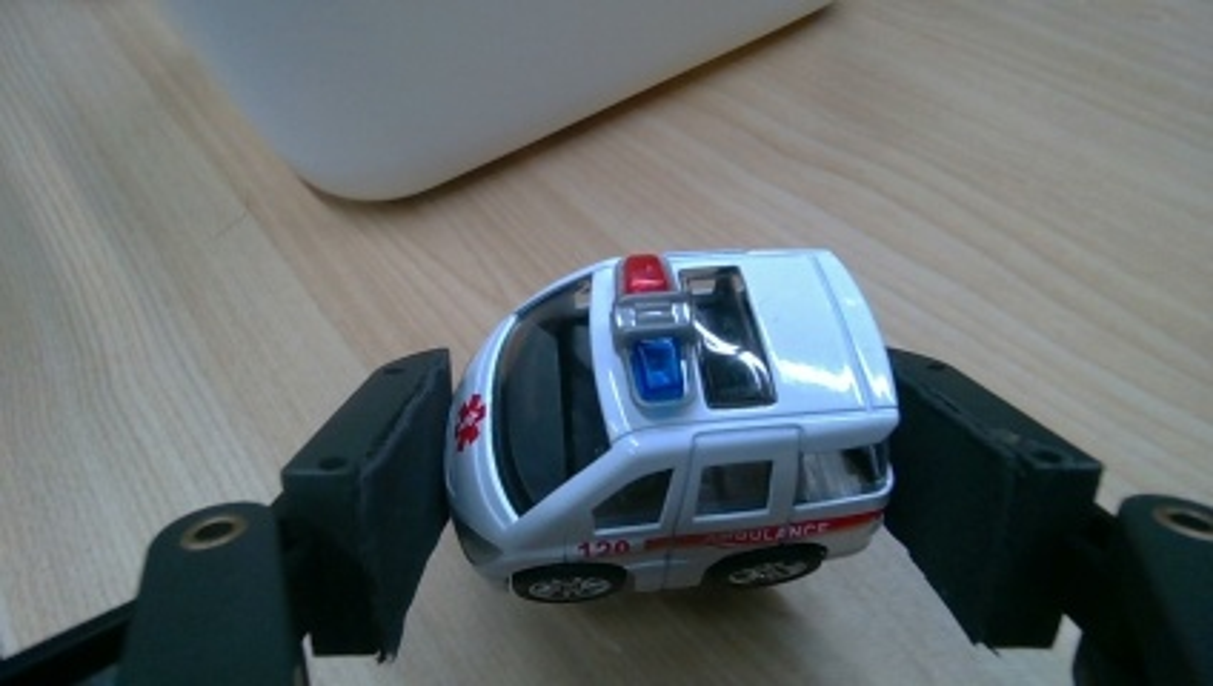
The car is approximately 6 centimetres in width.
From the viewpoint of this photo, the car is 7 centimetres away.
